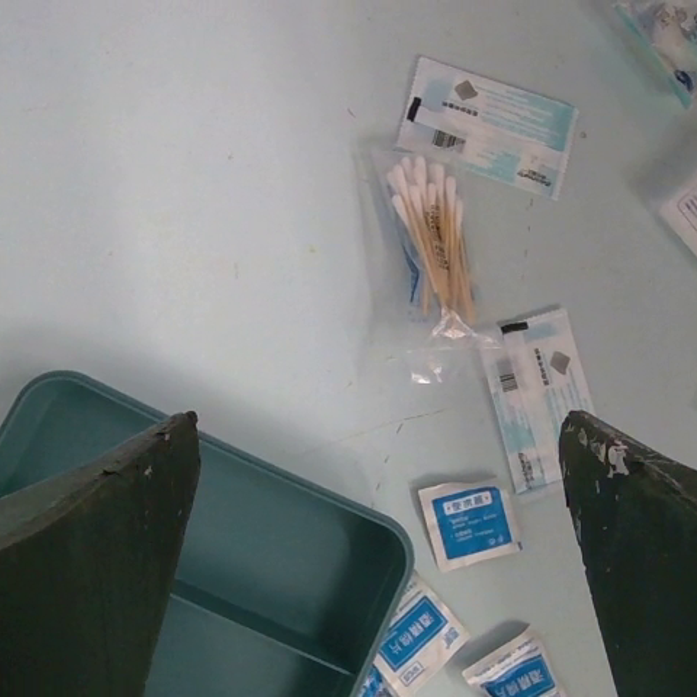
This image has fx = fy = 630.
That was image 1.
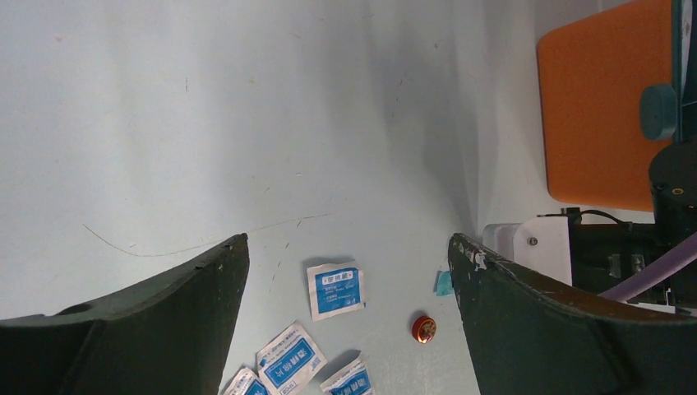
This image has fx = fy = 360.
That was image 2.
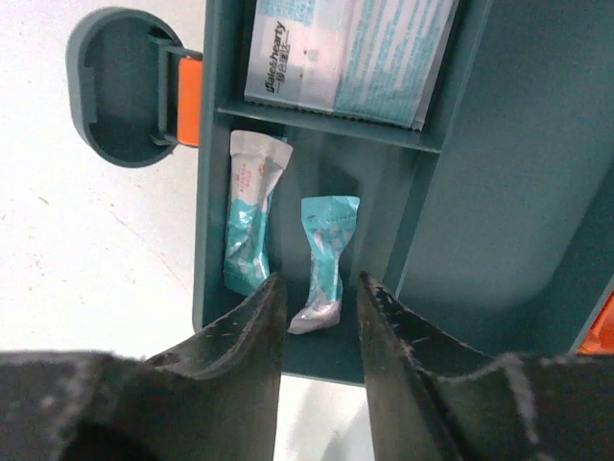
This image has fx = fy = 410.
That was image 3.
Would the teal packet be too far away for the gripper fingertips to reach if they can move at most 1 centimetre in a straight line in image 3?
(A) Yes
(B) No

A

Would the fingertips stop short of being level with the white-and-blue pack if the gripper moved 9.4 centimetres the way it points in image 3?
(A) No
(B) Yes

A

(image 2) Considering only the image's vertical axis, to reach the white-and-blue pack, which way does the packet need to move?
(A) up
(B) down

A

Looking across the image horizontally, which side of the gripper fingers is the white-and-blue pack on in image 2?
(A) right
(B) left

B

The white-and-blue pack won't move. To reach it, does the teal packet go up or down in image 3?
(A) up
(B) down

A

